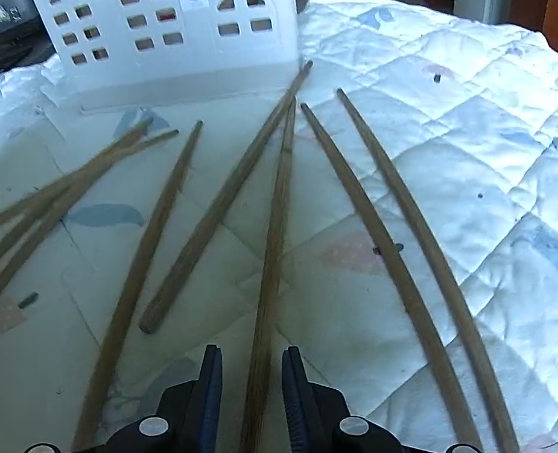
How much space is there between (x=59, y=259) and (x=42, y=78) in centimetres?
34.4

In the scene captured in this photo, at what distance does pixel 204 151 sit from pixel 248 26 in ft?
0.31

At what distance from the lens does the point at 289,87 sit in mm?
262

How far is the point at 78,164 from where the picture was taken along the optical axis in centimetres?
23.3

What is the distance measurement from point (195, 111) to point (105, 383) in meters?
0.20

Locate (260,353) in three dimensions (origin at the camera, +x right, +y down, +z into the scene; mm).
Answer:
(-7, 48, 134)

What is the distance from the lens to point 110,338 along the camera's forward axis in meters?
0.14

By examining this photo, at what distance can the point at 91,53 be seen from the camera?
0.784ft

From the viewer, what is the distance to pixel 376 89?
25.9cm

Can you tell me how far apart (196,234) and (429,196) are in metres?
0.12

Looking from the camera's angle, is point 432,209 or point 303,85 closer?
point 432,209

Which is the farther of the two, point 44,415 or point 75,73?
point 75,73

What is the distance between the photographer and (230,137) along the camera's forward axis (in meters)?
0.23

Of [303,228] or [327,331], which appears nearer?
[327,331]

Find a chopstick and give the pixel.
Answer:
[274,241]

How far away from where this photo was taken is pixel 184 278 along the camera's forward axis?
0.527ft

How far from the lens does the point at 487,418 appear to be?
0.355 feet

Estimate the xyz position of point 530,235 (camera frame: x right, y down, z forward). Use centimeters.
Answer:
(13.0, 0.1, 16.0)

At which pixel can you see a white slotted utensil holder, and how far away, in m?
(171, 30), 0.226 m
